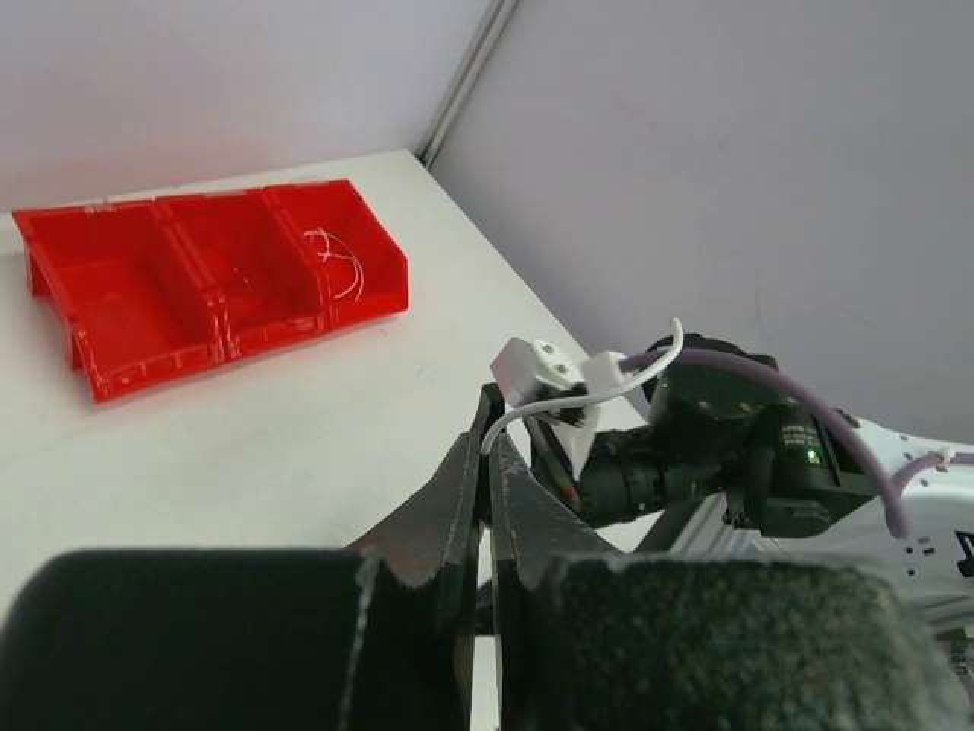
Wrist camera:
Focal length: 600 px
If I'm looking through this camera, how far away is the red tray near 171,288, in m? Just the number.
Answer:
0.599
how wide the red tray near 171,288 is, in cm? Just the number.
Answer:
18.0
